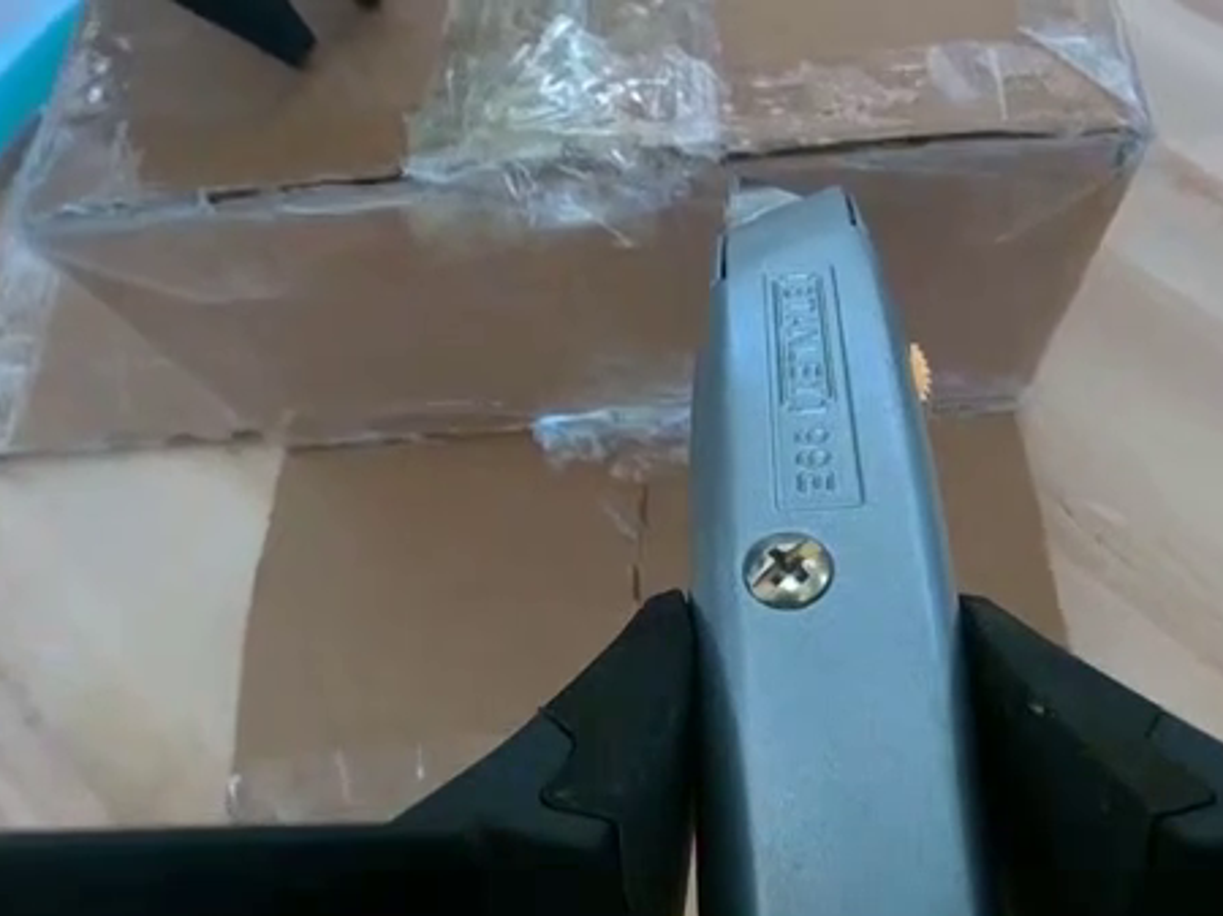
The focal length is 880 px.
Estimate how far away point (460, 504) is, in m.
0.239
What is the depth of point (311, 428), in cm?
23.8
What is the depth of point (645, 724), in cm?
7.2
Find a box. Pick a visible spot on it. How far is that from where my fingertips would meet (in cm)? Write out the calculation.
Where the fingertips would meet: at (832, 642), depth ≈ 10.9 cm
Box: at (376, 245), depth ≈ 17.2 cm
Ahead = object depth - fingertip depth = 17.2 - 10.9 = 6.3 cm
Right of the fingertips ≈ -8.3 cm
Down from the fingertips ≈ -6.7 cm
Distance = √(ahead² + right² + down²) = √(6.3² + (-8.3)² + (-6.7)²) = 12.4 cm
